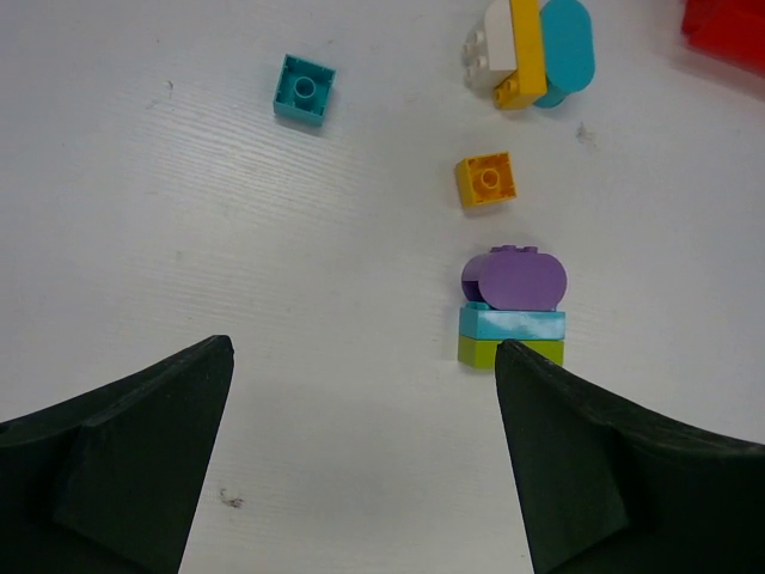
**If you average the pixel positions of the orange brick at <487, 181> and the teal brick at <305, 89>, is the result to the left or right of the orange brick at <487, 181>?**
Left

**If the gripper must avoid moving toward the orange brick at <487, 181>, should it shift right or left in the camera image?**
Left

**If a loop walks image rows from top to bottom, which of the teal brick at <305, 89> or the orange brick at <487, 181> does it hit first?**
The teal brick

